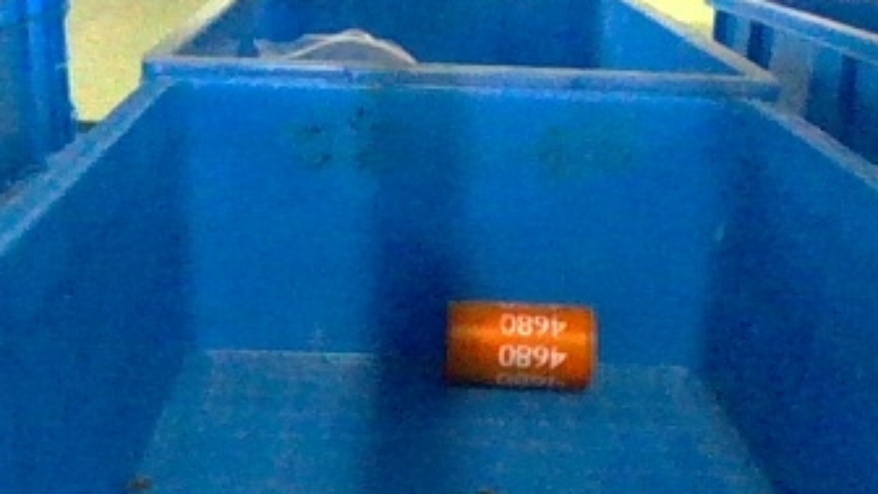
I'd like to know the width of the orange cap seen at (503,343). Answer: Roughly 1.7 inches.
